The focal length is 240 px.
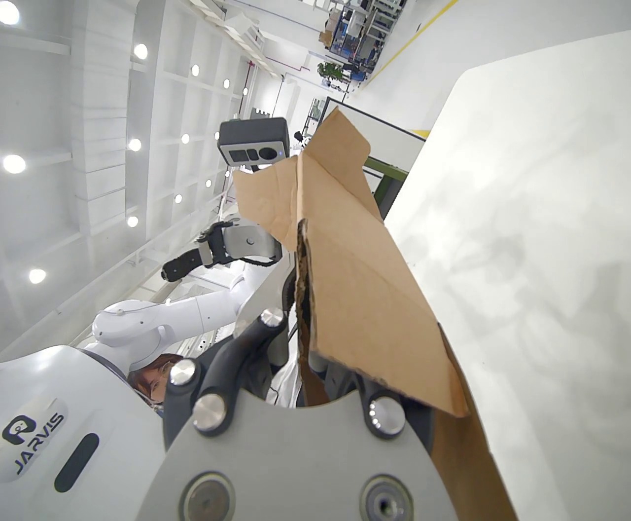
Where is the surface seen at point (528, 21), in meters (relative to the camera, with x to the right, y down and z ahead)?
(1.151, -1.185, 1.065)

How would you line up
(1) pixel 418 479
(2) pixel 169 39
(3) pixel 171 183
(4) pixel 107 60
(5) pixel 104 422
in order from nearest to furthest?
(1) pixel 418 479
(5) pixel 104 422
(4) pixel 107 60
(2) pixel 169 39
(3) pixel 171 183

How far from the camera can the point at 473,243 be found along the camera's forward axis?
0.30 meters

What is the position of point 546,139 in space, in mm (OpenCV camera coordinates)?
(255, -115, 232)

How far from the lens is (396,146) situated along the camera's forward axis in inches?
55.72

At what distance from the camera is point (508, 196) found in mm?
264

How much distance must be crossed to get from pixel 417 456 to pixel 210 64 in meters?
6.68

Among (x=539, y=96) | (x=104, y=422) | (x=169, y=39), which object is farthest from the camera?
(x=169, y=39)

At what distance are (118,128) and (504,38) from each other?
522.6 centimetres

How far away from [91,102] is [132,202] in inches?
72.39

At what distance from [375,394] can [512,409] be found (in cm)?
23.0

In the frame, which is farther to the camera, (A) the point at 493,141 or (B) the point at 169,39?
(B) the point at 169,39

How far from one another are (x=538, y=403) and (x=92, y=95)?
5234 millimetres

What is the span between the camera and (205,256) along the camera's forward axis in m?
0.24

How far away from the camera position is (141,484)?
280 mm

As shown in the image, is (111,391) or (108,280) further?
(108,280)

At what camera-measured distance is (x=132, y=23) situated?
330.3cm

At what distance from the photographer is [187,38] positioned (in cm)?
416.2

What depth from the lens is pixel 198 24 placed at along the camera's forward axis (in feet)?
13.89

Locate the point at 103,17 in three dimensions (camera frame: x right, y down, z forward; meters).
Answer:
(-2.973, -3.252, 2.903)

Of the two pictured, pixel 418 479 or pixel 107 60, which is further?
pixel 107 60

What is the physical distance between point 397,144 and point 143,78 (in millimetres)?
4805

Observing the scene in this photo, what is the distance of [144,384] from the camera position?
780 millimetres
